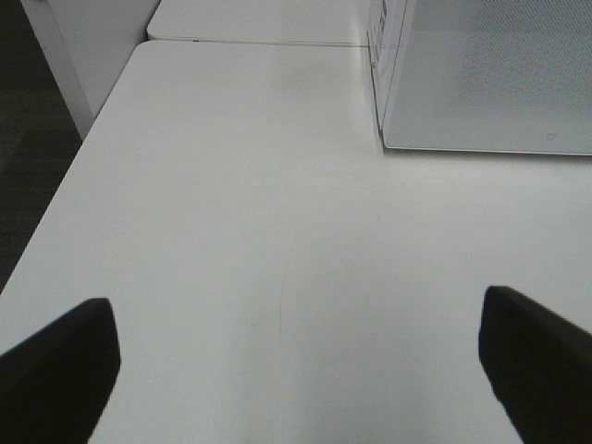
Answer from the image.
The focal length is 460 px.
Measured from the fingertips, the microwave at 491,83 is 0.41m away.
